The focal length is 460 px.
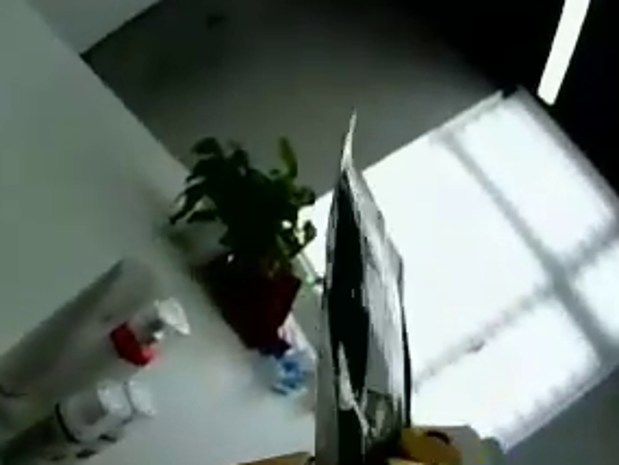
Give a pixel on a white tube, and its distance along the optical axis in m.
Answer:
(61, 331), 0.260 m

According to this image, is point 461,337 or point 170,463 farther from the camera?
point 461,337

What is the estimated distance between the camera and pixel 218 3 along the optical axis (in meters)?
3.304

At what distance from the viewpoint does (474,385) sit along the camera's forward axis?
2.237 m

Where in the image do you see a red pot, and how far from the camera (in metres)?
[261, 307], 1.112 metres

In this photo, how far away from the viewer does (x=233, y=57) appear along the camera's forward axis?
3107 millimetres

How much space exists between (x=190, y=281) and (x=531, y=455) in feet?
6.676

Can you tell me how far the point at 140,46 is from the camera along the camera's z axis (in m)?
3.294

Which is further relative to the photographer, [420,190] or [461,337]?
[420,190]

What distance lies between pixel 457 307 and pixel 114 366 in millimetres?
2308

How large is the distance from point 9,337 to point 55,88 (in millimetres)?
655

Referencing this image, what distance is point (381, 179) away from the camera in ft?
8.894

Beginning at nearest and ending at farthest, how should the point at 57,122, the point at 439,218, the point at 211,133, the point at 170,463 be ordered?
the point at 170,463 → the point at 57,122 → the point at 439,218 → the point at 211,133

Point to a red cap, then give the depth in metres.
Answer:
(142,342), 0.318 metres

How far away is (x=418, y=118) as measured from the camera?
2770 mm

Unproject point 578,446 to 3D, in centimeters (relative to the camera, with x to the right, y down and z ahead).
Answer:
(142.5, 113.7, 195.4)

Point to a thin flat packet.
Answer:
(359,287)

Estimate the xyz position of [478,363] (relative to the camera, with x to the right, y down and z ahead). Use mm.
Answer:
(899, 699, 2267)

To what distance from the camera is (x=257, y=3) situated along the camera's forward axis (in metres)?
3.252

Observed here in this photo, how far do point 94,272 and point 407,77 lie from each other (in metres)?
2.693

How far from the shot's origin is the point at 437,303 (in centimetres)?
242.2
